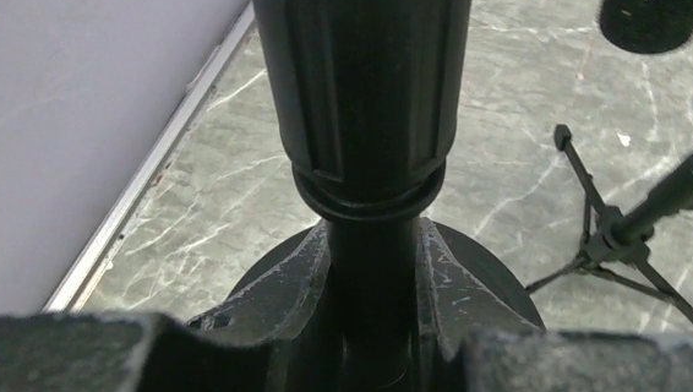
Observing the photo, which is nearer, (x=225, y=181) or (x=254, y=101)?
(x=225, y=181)

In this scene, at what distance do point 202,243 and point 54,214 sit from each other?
3.88 inches

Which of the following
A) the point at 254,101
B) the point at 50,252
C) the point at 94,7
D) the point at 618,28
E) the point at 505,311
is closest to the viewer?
the point at 505,311

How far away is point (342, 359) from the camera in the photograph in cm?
10.4

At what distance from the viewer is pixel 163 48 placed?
42.3 cm

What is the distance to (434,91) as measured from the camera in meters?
0.074

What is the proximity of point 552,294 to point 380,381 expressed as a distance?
0.282m

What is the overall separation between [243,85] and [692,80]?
15.52 inches

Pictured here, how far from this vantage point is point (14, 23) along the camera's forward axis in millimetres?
294

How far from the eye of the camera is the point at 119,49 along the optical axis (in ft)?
1.239

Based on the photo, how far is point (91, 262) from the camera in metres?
0.385

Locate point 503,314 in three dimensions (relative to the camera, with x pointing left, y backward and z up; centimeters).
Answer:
(-2.5, -8.1, -1.8)

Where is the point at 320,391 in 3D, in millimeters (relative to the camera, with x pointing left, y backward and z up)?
(3, -79, -28)

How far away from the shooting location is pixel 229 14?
49.7 cm

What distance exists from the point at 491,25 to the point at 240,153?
251mm

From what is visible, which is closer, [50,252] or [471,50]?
[50,252]

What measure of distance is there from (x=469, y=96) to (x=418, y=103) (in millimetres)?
375

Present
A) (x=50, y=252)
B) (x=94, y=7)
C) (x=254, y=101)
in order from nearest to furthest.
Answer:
(x=94, y=7)
(x=50, y=252)
(x=254, y=101)

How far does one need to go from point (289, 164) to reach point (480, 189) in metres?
0.145

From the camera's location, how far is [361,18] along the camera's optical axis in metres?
0.063

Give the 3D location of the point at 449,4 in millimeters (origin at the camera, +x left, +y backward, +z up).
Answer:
(-13, -66, 25)

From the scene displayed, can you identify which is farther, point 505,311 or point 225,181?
point 225,181

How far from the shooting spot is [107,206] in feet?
1.386
